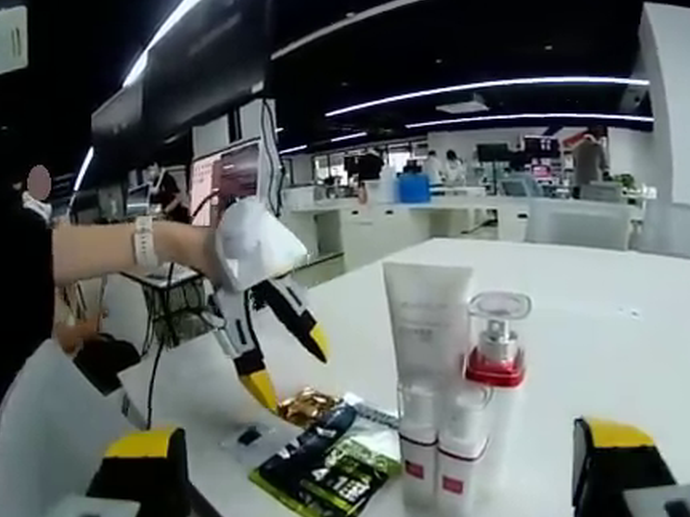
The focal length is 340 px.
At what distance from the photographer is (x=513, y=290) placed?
0.641m

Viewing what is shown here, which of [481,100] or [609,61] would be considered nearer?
[609,61]

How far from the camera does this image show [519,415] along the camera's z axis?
288 mm

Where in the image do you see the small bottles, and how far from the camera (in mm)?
(444, 448), 174 mm

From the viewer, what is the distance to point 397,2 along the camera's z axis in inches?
92.27

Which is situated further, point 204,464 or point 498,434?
point 204,464

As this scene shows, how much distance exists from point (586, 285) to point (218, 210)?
34.84 inches

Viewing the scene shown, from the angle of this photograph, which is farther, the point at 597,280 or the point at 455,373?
the point at 597,280

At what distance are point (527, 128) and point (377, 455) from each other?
563.6 cm

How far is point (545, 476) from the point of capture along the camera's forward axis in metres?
0.203

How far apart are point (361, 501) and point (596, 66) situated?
4.919 metres

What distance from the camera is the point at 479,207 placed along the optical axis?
8.115 ft

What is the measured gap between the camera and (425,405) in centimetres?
18.3

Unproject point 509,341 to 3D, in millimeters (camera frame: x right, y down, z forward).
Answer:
(97, 49, 179)

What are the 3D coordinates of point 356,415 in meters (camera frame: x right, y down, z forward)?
(0.009, 0.168, 0.335)

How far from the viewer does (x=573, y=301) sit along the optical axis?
0.533 m

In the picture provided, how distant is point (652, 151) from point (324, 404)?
5.892m

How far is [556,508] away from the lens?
167 mm
